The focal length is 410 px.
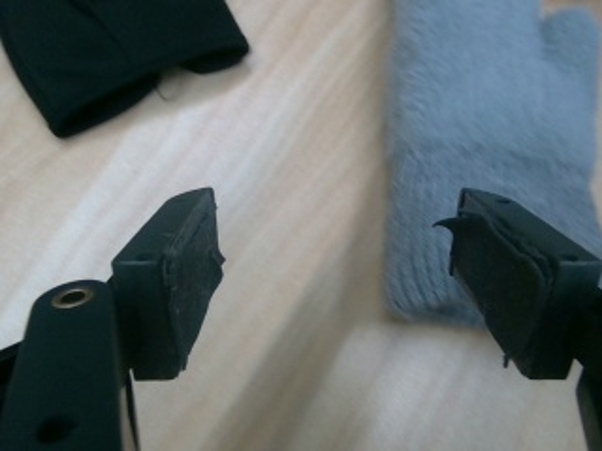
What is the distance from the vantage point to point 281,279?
0.505 feet

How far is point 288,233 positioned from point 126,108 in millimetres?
89

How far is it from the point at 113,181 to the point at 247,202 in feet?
0.18

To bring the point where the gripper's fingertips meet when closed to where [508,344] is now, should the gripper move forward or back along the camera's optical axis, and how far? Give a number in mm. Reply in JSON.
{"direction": "back", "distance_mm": 30}

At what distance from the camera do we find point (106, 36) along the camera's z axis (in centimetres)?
17.1

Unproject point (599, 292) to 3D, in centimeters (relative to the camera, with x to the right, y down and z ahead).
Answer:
(5.2, 1.2, 7.0)

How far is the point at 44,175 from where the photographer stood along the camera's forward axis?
0.16 metres

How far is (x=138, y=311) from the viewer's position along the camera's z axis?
0.07 m

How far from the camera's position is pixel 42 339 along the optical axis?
0.06 meters

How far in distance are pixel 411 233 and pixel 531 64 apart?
0.349 feet

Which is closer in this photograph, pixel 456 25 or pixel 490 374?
pixel 490 374

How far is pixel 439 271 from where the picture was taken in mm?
153

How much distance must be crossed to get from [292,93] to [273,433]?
14.1 centimetres

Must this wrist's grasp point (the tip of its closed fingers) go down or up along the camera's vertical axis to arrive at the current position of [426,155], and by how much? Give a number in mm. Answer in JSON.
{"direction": "up", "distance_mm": 32}

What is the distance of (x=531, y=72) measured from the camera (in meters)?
0.19

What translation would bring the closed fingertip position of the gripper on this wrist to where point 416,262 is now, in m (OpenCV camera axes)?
(0.032, 0.012, 0.044)

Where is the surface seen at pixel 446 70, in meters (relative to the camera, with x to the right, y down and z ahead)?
(0.066, -0.070, 0.182)

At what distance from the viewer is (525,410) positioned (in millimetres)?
144

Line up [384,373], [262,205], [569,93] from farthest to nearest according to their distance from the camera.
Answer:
1. [569,93]
2. [262,205]
3. [384,373]

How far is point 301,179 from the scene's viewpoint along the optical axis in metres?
0.17

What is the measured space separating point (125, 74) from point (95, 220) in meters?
0.06

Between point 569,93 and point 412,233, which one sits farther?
point 569,93

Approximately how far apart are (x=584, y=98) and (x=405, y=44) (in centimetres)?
8.9

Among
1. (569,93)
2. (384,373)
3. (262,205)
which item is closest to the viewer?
(384,373)

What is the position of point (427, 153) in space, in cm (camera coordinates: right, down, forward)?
(5.4, -3.1, 17.1)

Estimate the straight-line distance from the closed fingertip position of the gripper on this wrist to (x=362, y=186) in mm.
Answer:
65

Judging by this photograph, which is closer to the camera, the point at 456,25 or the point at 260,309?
the point at 260,309
